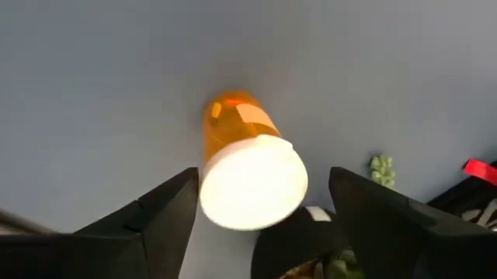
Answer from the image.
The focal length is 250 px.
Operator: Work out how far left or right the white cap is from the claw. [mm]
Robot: 8mm left
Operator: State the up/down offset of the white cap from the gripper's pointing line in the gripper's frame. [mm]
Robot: 7mm up
